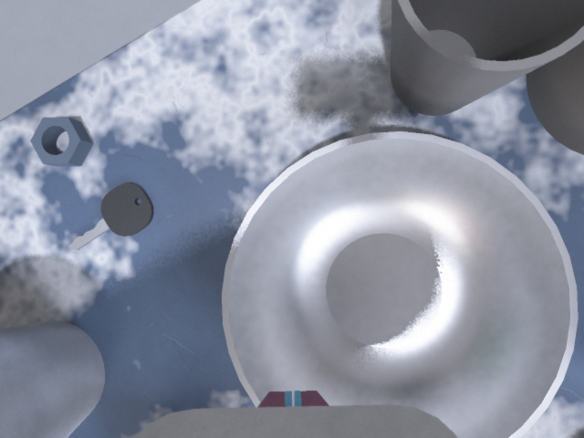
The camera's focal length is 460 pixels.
The key @ (120, 213) and the nut @ (50, 138) are 59 mm apart.
Judging by eye, the nut @ (50, 138) is 263 mm from the camera.
Seen from the camera, the surface at (566, 407) lies at a depth of 238 mm.
From the camera's viewpoint, the farther of the key @ (120, 213) and the surface at (234, 255) is the key @ (120, 213).
Judging by eye, the bowl @ (403, 286) is 243 mm from the camera.
